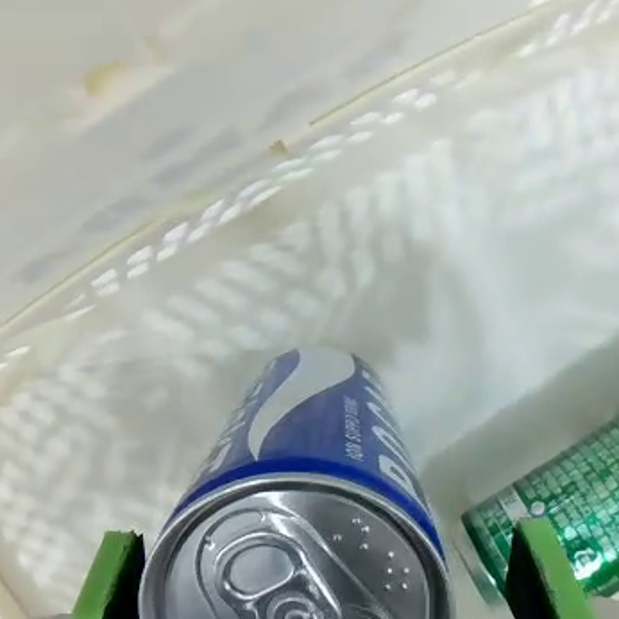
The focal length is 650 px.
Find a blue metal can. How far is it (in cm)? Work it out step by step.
Location: (296, 582)
Edge pixels: (177, 507), (447, 588)
Span in pixels = √((447 - 177)² + (588 - 507)²) = 282 px
Physical span ≈ 4.6 cm
Distance from the camera = focal length × physical span / span in pixels = 650 × 4.6 / 282 = 10.6 cm
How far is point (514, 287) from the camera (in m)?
0.218
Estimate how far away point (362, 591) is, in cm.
10.1
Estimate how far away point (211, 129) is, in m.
0.085
